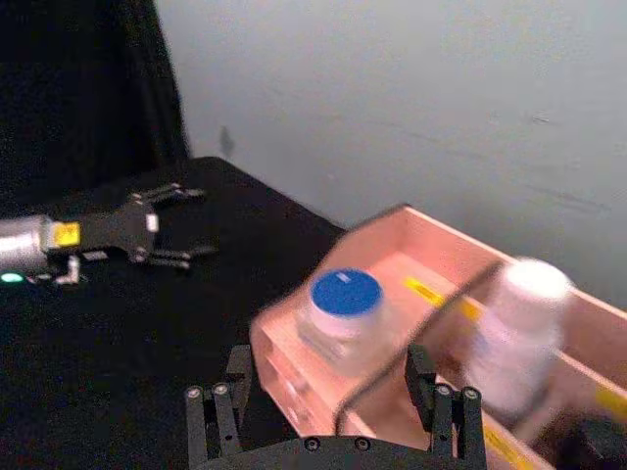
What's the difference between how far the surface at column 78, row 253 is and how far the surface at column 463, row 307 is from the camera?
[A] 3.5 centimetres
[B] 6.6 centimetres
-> B
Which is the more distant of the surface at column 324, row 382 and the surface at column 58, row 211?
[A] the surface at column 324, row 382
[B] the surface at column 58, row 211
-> B
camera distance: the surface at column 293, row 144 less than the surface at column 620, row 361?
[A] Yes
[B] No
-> B
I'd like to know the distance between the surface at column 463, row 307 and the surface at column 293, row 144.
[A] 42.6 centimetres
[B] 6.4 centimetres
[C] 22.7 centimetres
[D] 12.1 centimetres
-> A
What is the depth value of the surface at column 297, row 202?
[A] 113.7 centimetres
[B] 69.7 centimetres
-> B
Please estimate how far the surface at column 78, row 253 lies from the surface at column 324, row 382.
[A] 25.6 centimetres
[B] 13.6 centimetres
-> A
